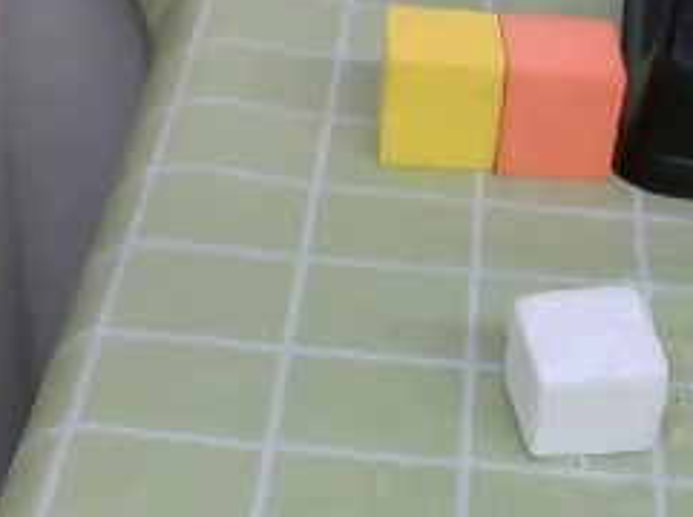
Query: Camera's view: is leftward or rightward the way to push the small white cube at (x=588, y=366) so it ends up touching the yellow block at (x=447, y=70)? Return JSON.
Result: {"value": "leftward"}
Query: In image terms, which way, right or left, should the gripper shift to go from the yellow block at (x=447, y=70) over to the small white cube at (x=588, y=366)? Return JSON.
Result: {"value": "right"}
